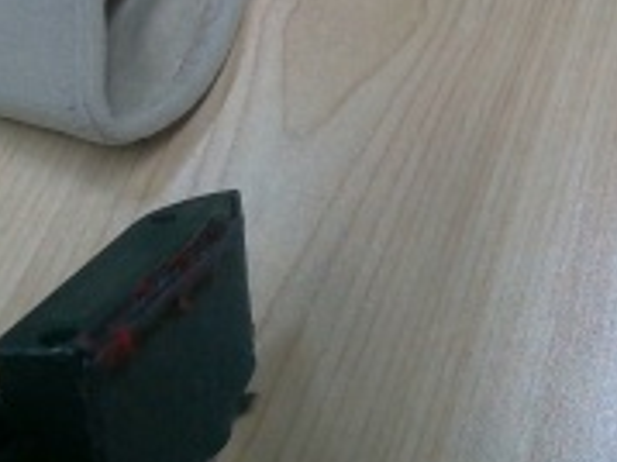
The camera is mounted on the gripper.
Q1. From the camera, how far is the surface at (156, 105)?
A1. 12.4 cm.

Q2. What depth would a depth sensor at the camera report for the surface at (201, 346)?
A2. 8.2 cm.

Q3. For the surface at (167, 415) and the surface at (184, 118), whose distance to the camera is larger?
A3. The surface at (184, 118).

